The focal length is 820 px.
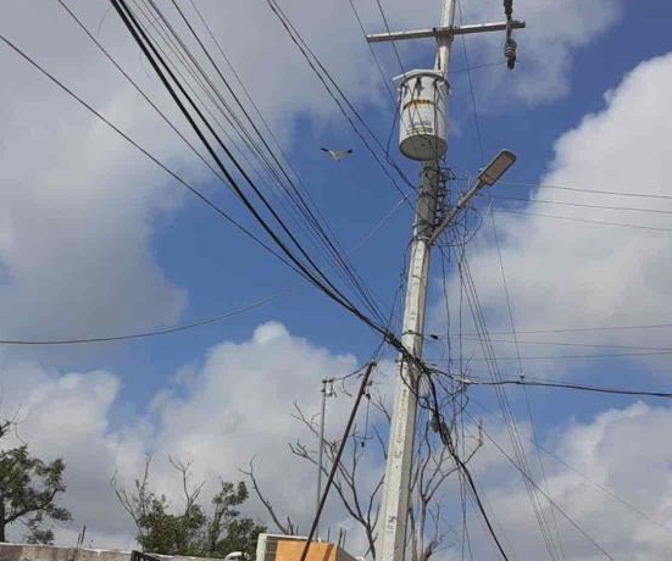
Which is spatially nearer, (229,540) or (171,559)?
(171,559)

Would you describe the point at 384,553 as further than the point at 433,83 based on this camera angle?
No

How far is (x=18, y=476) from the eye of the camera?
3443 cm

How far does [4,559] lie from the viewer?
12772 millimetres

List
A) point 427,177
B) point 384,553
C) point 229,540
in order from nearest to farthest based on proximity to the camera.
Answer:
point 384,553
point 427,177
point 229,540

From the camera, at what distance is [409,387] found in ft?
36.6

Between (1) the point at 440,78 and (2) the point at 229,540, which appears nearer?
(1) the point at 440,78

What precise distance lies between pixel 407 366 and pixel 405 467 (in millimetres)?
1372

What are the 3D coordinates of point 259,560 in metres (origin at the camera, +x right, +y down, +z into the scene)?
(-1.13, 4.12, 12.05)

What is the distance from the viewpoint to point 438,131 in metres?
12.9

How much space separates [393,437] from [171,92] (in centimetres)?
628

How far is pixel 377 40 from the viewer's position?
13.9m

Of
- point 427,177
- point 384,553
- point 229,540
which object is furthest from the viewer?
point 229,540

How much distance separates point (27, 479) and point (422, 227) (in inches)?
1120

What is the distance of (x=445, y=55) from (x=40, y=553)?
10216mm

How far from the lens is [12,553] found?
12.8 meters

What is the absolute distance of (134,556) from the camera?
7.59 meters

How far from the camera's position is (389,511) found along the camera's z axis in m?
10.5

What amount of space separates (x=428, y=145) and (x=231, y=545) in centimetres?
2635

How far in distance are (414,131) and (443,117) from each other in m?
0.59

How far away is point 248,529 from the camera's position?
118 ft

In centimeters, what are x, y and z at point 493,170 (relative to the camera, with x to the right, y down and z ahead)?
(232, -162, 1198)

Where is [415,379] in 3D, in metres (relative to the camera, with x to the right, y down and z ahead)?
(1.09, 1.36, 11.20)
